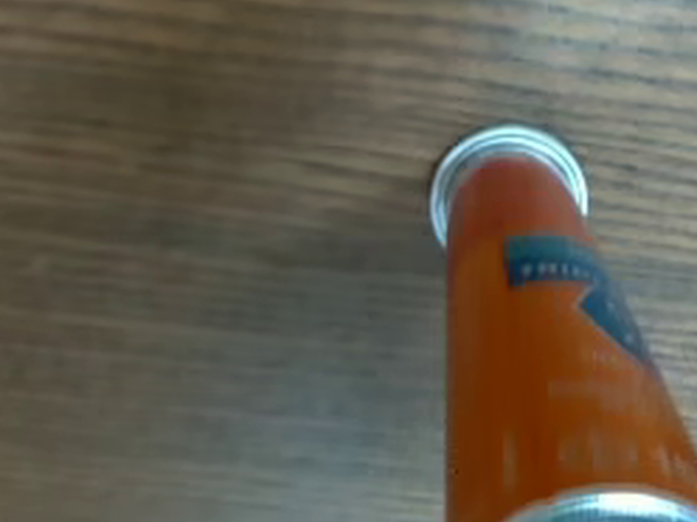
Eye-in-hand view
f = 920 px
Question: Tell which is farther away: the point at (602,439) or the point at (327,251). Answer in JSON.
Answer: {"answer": "point at (327,251)"}

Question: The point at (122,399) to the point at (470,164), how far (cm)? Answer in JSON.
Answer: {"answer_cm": 10.4}

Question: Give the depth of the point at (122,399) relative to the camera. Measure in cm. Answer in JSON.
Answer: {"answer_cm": 22.9}

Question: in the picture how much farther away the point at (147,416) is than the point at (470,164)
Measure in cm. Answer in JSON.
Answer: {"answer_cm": 3.7}

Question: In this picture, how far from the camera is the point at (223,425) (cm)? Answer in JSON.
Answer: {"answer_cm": 22.9}

